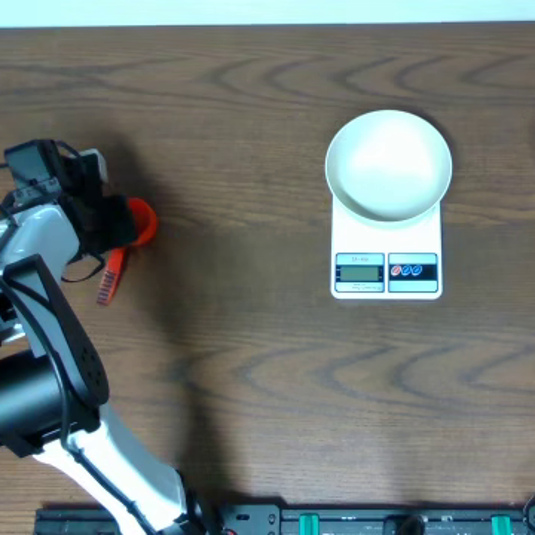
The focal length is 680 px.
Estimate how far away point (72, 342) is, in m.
0.512
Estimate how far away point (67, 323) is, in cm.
52.0
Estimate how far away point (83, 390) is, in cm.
50.6
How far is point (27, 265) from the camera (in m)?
0.511
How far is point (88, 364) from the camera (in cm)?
53.0
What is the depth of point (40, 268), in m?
0.509
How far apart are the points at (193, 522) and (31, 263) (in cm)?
34.0
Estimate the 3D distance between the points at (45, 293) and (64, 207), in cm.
22.5
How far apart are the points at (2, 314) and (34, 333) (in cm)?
5.2
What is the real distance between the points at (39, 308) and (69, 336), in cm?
3.0
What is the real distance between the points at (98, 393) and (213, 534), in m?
0.290
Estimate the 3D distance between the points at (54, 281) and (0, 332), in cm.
6.2
